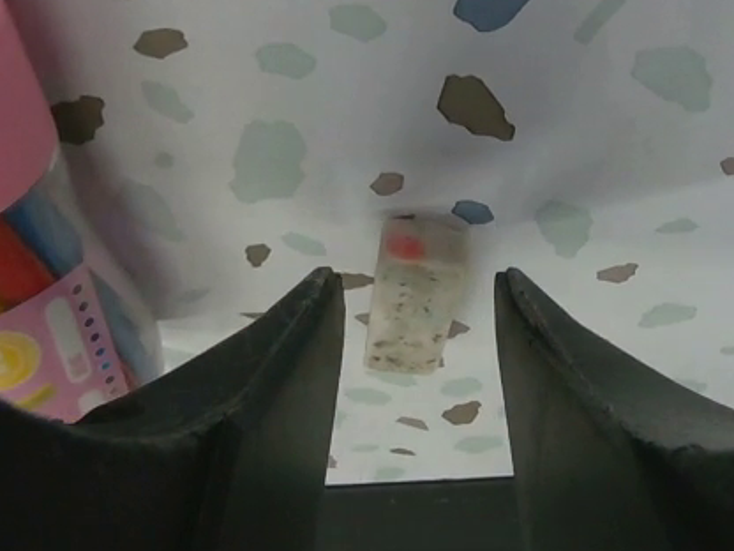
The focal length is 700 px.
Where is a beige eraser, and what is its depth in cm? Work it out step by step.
Pixel: (413, 295)
Edges: (372, 287), (463, 300)
Apparent span = sqrt((463 - 372)^2 + (300 - 287)^2) = 92 px
True span ≈ 2.2 cm
Distance from the camera = focal length * true span / apparent span = 700 * 2.2 / 92 = 16.7 cm
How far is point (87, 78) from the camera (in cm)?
13.3
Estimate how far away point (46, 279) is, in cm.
13.2
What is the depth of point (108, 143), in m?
0.146
